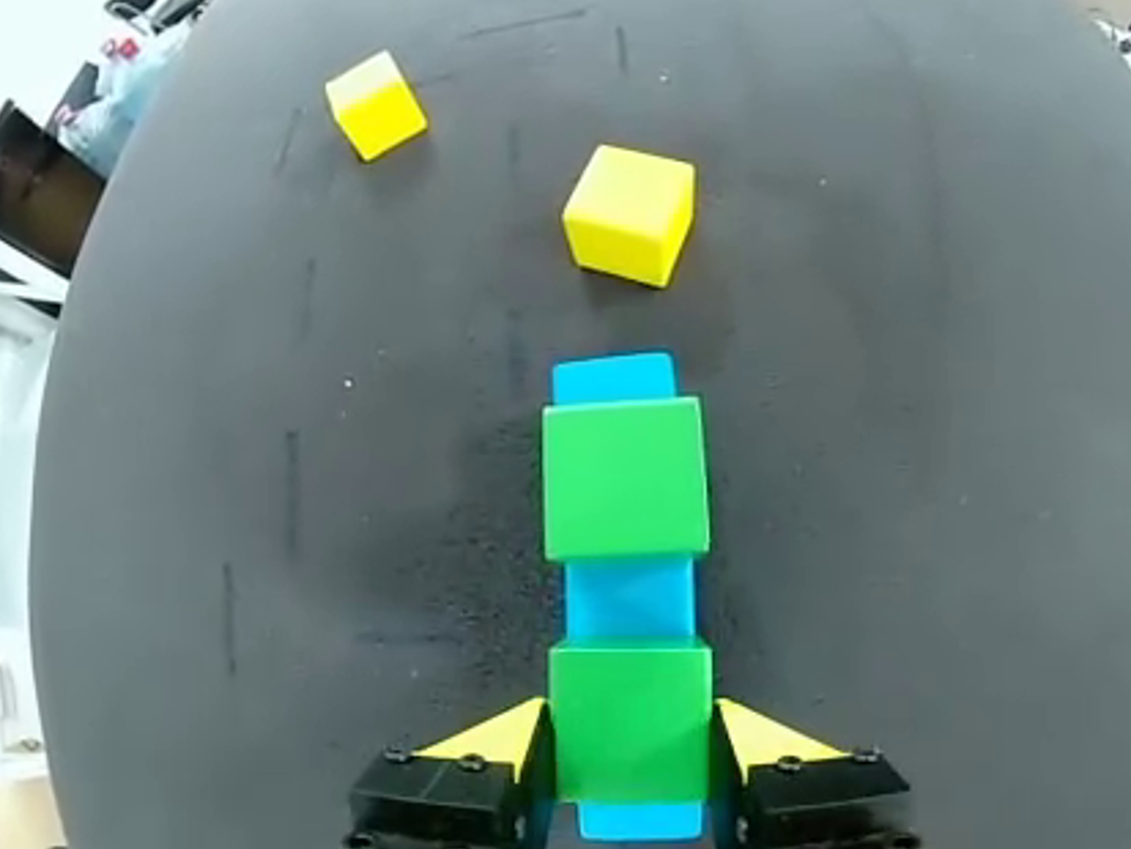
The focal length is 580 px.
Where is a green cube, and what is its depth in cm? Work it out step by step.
Pixel: (623, 464)
Opposite edges: (543, 483), (704, 475)
Span in pixels = sqrt((704 - 543)^2 + (483 - 475)^2) = 161 px
True span ≈ 3.0 cm
Distance = focal length * true span / span in pixels = 580 * 3.0 / 161 = 10.8 cm
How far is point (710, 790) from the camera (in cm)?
10.5
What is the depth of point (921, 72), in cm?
18.9
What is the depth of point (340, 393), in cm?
17.9
